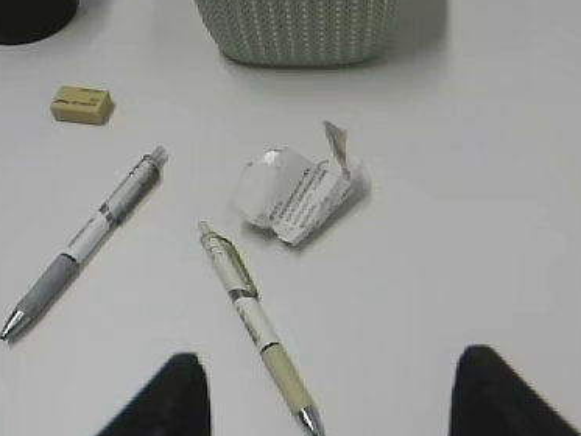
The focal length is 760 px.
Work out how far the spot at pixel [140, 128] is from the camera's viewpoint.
49.7 centimeters
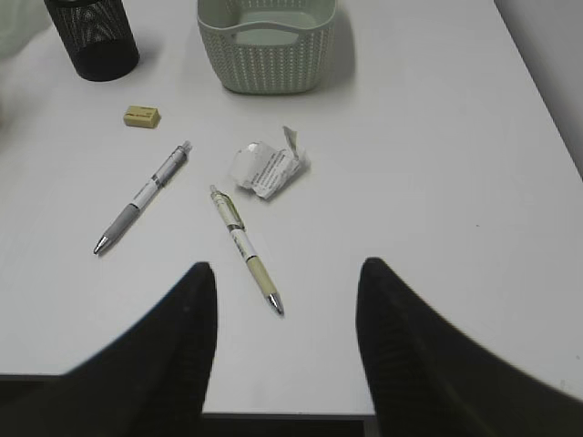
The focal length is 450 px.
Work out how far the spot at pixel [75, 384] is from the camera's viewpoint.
6.7 centimeters
